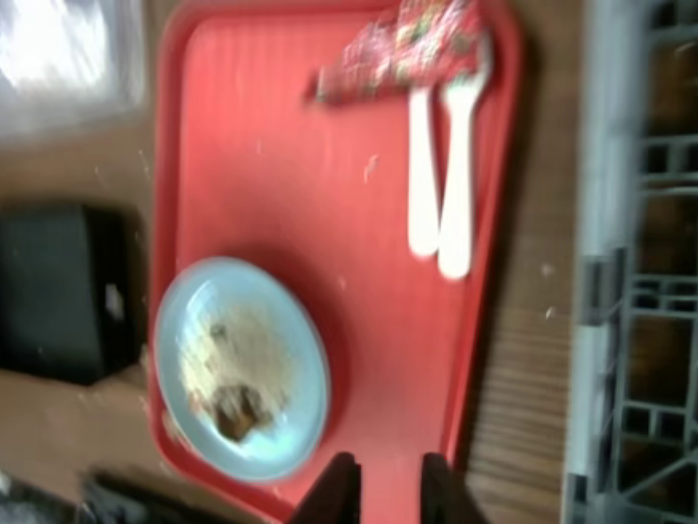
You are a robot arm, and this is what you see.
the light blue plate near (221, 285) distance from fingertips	36.0 cm
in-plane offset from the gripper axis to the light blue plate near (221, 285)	left 13.9 cm and down 10.5 cm
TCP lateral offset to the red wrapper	right 1.5 cm
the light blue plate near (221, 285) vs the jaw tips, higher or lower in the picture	higher
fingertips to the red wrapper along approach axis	27.8 cm
